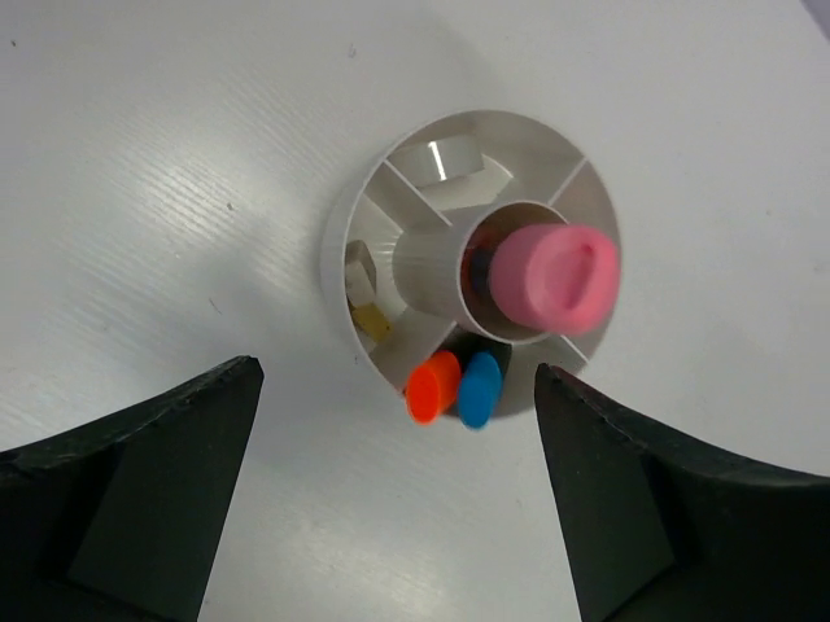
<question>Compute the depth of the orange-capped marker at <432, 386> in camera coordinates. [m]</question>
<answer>The orange-capped marker at <432, 386> has a depth from the camera of 0.218 metres.</answer>
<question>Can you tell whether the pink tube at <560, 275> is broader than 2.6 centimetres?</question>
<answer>Yes.</answer>
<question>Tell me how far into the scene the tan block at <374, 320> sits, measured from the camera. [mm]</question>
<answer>The estimated depth of the tan block at <374, 320> from the camera is 280 millimetres.</answer>
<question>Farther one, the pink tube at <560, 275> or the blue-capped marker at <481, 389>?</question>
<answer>Of the pink tube at <560, 275> and the blue-capped marker at <481, 389>, the camera is farther from the blue-capped marker.</answer>
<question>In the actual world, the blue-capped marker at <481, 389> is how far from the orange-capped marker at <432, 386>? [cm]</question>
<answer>Measured point to point, the blue-capped marker at <481, 389> and the orange-capped marker at <432, 386> are 2.4 centimetres apart.</answer>
